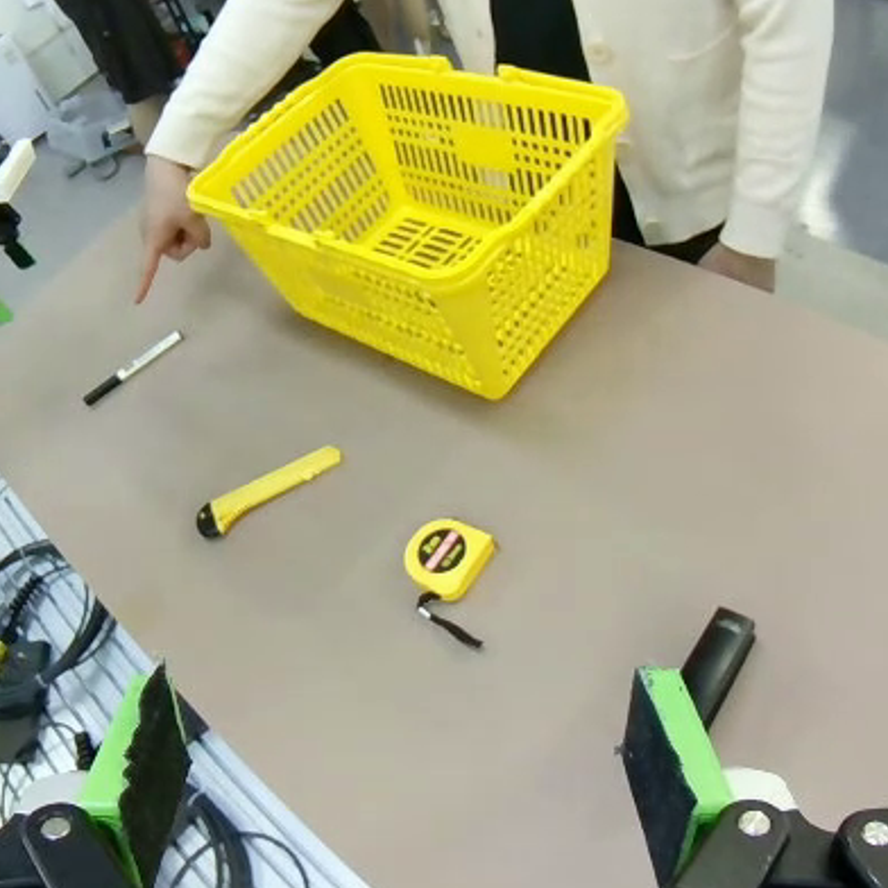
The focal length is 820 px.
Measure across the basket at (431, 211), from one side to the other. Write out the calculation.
Real span ~ 27.9 cm
Edges: (351, 338), (469, 73)
Span in pixels = sqrt((469 - 351)**2 + (338 - 73)**2) = 290 px
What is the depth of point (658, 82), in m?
0.718
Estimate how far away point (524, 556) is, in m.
0.624
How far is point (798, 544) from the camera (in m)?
0.554
